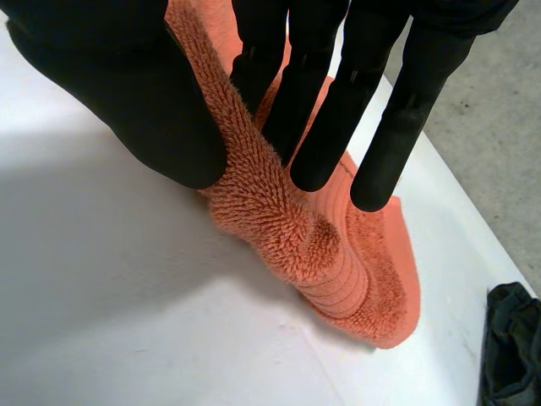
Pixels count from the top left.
Between the spot at (515, 184) and the spot at (23, 214), the one lying at greater depth is the spot at (515, 184).
Measured from the camera, the spot at (130, 202) is 12.8 cm away.
In this image, the depth of the spot at (496, 184) is roughly 55.5 cm.
Between the spot at (107, 320) and the spot at (530, 299), the one that lies farther from the camera is the spot at (530, 299).
The distance from the camera to the spot at (119, 342) is 10.0 cm.
Measured in 3D, the distance from the spot at (515, 184) to the spot at (130, 202) is 61.7 cm.
